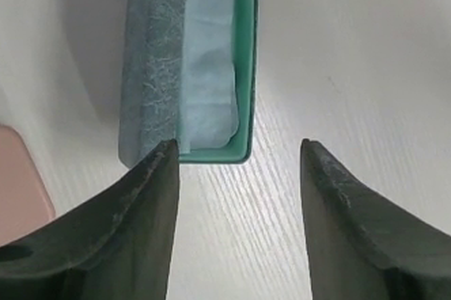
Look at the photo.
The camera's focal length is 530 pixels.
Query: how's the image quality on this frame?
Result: It's evenly lit but soft and low-res, with fine detail smeared.
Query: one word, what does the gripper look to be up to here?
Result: Grasping
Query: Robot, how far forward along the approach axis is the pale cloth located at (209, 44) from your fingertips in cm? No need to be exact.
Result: 16 cm
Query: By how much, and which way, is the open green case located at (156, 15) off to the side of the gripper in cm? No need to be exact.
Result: 4 cm to the left
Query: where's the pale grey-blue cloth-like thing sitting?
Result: in the open green case
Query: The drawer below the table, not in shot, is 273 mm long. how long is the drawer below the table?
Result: 273 mm
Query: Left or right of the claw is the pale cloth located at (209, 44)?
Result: Left
